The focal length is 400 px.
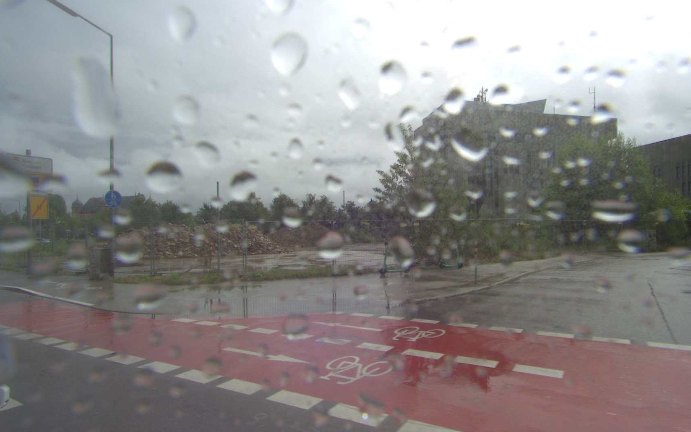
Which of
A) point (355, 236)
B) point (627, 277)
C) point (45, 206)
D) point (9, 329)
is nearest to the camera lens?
point (9, 329)

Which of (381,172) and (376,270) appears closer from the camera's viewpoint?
(376,270)

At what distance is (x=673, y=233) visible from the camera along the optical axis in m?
26.0

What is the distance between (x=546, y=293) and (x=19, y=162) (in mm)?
21026

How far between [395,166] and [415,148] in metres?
1.20

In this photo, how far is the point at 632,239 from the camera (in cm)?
2634

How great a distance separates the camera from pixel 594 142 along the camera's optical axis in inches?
1159

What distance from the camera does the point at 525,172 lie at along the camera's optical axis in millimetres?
76852

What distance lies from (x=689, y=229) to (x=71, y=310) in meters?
37.7

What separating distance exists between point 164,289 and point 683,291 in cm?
1393

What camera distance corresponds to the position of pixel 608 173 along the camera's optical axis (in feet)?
95.3

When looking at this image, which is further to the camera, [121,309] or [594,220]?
[594,220]

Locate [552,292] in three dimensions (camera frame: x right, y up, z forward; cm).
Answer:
(544, -193, 1017)

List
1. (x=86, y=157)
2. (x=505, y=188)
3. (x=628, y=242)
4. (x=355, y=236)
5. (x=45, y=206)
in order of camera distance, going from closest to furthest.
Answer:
(x=45, y=206)
(x=86, y=157)
(x=628, y=242)
(x=355, y=236)
(x=505, y=188)

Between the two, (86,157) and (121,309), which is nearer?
(121,309)

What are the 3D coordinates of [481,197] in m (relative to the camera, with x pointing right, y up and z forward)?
(4.23, 0.54, 12.18)

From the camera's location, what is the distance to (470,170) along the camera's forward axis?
74.6m

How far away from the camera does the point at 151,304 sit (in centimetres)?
958

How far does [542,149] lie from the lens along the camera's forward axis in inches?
3063

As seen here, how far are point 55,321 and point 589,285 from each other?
13015 mm

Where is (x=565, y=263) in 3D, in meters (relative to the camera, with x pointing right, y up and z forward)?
(10.59, -2.17, 18.61)

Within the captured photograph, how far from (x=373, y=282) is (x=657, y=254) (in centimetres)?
2084

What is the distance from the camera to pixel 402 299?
960 cm
